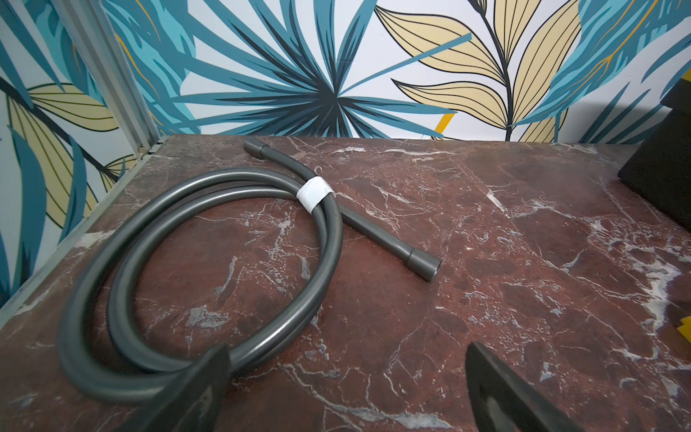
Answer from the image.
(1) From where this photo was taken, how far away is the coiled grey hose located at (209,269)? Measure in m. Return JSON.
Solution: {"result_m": 0.220}
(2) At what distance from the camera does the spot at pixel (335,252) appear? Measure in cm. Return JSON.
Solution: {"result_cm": 20.4}
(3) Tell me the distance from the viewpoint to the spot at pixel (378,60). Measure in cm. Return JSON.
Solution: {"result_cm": 37.7}
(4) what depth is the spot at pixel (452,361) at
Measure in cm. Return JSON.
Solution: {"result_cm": 18.1}
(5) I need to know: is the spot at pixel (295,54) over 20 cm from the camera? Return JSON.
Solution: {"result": true}
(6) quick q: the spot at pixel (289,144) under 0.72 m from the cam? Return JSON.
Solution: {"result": true}
